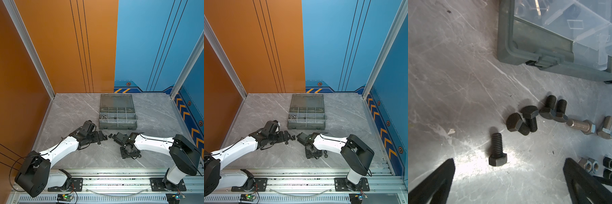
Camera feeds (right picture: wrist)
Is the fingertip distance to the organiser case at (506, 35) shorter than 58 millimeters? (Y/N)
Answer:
N
